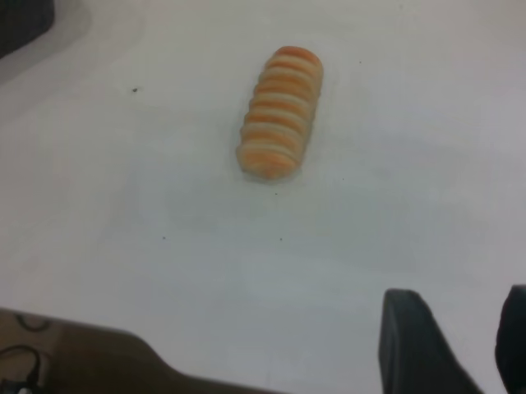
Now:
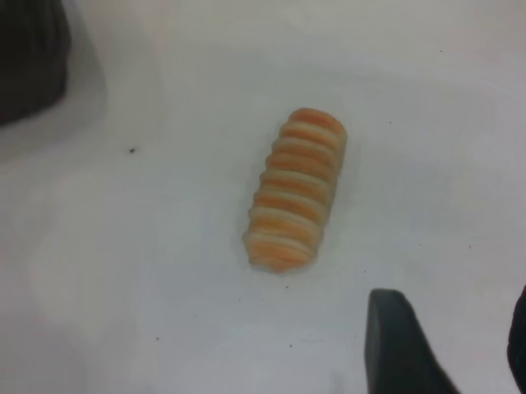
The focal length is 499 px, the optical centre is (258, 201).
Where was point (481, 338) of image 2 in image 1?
[443, 227]
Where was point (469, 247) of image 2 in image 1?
[431, 157]
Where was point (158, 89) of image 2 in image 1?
[156, 40]
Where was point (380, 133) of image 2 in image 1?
[351, 70]
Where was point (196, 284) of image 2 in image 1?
[197, 194]
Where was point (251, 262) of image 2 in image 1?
[244, 170]
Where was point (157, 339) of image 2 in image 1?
[164, 238]
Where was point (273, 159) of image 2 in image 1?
[260, 87]
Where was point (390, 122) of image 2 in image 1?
[360, 62]
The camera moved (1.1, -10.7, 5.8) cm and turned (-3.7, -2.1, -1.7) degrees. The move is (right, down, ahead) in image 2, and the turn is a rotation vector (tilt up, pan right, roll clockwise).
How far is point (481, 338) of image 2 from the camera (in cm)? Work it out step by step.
Same point in image 1: (443, 227)
Lens distortion: small
With the camera's turn undone = (443, 227) rotated by (3.7, 2.1, 1.7) degrees = (463, 201)
Shift in y = 201 - 338 = -137 px
Pixels from centre = 201 - 201 = 0 px
Depth = (focal length * move down - pixels from centre * move ahead) / shift = (499 * (-10.7) - 0 * 5.8) / (-137) = (-5339.3 - 0) / (-137) = -5339.3 / (-137) = 39.0 cm
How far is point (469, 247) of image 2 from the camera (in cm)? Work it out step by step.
Same point in image 1: (431, 157)
Lens distortion: small
With the camera's turn undone = (431, 157) rotated by (3.7, 2.1, 1.7) degrees = (455, 129)
Shift in y = 129 - 247 = -118 px
Pixels from centre = 129 - 201 = -72 px
Depth = (focal length * move down - pixels from centre * move ahead) / shift = (499 * (-10.7) - (-72) * 5.8) / (-118) = (-5339.3 - (-417.6)) / (-118) = -4921.7 / (-118) = 41.7 cm
